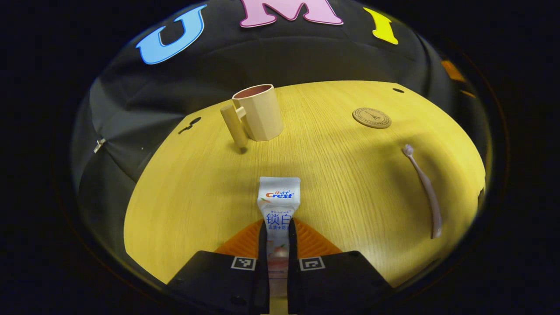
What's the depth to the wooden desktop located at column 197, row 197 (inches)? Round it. 8 in
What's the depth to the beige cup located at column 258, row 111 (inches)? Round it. 9 in
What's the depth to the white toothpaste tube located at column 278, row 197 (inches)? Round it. 6 in
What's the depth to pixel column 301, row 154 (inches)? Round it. 9 in
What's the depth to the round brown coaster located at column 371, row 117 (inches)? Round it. 10 in
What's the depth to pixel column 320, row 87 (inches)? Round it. 16 in
